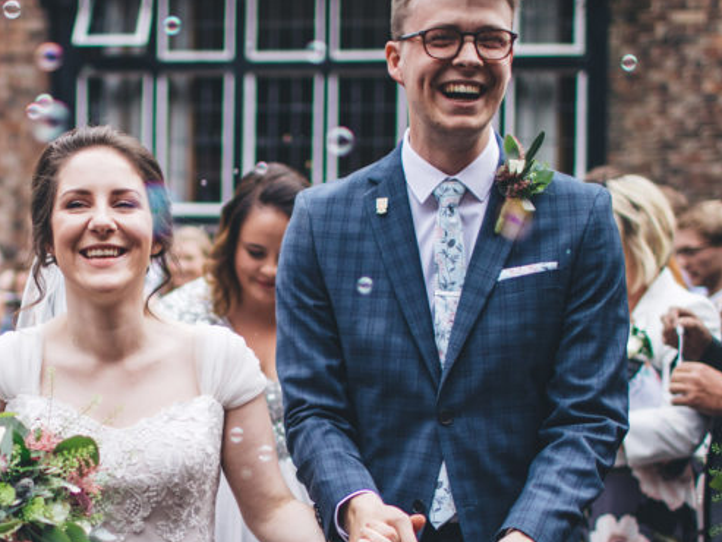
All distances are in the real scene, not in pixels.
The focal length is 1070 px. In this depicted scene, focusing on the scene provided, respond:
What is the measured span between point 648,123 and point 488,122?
8.82 m

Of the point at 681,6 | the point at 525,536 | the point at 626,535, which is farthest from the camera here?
the point at 681,6

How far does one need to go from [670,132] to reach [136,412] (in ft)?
30.3

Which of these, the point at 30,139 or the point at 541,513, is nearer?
the point at 541,513

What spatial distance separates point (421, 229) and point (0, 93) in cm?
943

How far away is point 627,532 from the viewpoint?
4.68 metres

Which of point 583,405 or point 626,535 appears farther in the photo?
point 626,535

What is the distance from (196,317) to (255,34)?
299 inches

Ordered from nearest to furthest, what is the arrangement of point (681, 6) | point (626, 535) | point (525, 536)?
point (525, 536) → point (626, 535) → point (681, 6)

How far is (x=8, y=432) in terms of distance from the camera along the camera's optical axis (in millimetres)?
2290

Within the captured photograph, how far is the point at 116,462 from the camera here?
2596mm

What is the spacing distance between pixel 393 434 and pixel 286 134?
9034 mm

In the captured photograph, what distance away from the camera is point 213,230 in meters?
10.8

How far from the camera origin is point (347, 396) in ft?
8.67

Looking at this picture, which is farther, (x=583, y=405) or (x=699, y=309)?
(x=699, y=309)

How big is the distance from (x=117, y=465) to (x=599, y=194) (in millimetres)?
1359

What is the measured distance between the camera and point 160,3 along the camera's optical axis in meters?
11.2

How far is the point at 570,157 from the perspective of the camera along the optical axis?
11246mm

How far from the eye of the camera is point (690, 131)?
11.1 meters

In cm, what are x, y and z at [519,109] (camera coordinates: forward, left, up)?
(1122, -159, 164)

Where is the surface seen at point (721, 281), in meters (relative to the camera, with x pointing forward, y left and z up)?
(5.77, -1.84, -0.06)

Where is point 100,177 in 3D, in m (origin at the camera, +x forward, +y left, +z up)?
(2.76, 0.68, 0.24)

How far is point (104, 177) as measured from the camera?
2761 millimetres
